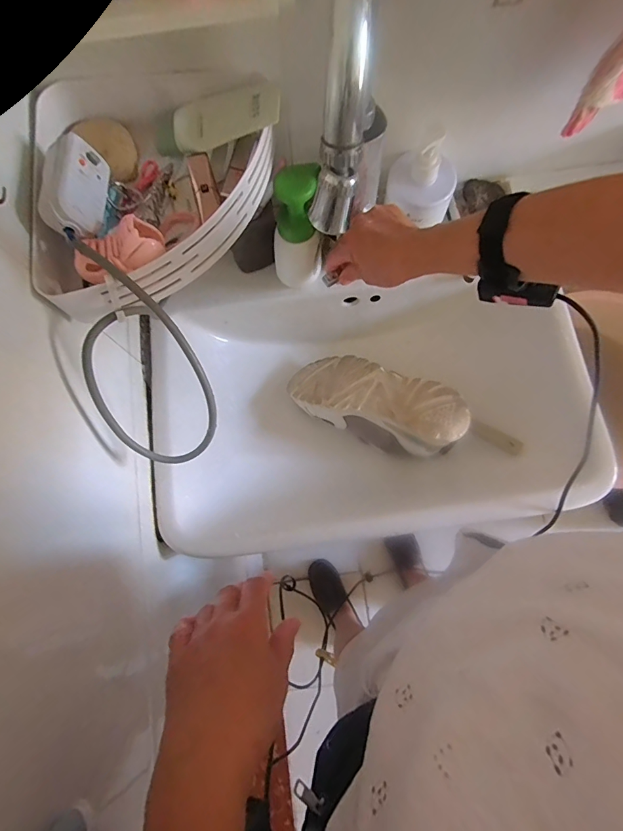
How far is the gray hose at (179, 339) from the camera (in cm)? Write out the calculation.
Edges: (75, 238), (186, 462)
Actual size across the line of sight ≈ 23.4 cm
Size in the image = √((186 − 75)² + (462 − 238)²) = 250 px
Focal length ≈ 410 px
Depth = focal length × actual size / size in the image = 410 × 23.4 / 250 = 38.4 cm
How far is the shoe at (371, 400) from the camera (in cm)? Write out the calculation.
Edges: (296, 373), (465, 434)
Actual size across the line of sight ≈ 27.9 cm
Size in the image = √((465 − 296)² + (434 − 373)²) = 180 px
Depth = focal length × actual size / size in the image = 410 × 27.9 / 180 = 63.5 cm
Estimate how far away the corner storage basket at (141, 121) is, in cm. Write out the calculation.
Edges: (97, 77), (97, 320)
Actual size across the line of sight ≈ 22.6 cm
Size in the image = 320 − 77 = 243 px
Depth = focal length × actual size / size in the image = 410 × 22.6 / 243 = 38.1 cm
